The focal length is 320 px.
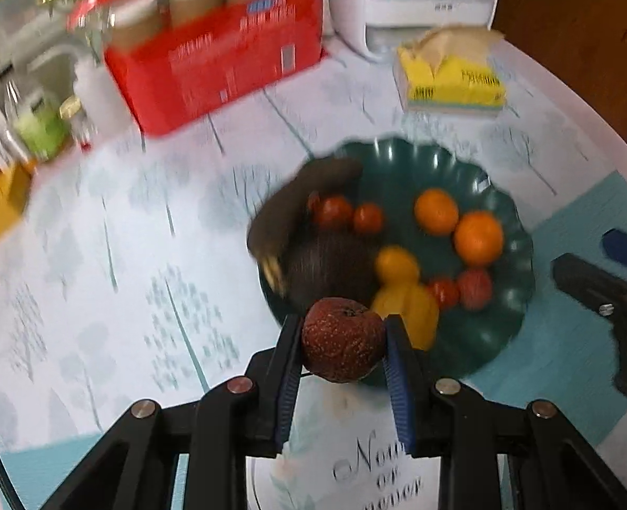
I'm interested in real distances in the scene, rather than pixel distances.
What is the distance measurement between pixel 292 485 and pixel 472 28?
49.3cm

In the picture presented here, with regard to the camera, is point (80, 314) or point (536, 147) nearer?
point (80, 314)

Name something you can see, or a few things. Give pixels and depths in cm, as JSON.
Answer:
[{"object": "table", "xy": [93, 256], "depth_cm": 30.7}, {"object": "green scalloped plate", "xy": [508, 308], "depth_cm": 22.9}]

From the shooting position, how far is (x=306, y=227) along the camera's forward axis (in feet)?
0.89

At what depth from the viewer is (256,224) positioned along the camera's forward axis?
243 mm

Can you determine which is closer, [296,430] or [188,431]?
[188,431]

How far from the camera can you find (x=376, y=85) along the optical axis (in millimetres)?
397

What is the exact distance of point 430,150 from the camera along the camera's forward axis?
30.2 cm

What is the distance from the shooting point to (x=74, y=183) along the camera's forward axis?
0.37 m

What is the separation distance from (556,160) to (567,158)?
0.03m

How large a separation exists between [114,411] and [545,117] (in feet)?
2.12

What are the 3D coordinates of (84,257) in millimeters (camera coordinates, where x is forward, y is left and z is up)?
(306, 265, -6)

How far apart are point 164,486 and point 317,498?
0.19m

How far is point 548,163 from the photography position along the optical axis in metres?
0.32

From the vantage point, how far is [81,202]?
0.35 meters

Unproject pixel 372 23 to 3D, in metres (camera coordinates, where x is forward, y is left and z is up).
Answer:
(0.357, -0.075, 0.317)

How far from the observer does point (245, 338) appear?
257 millimetres
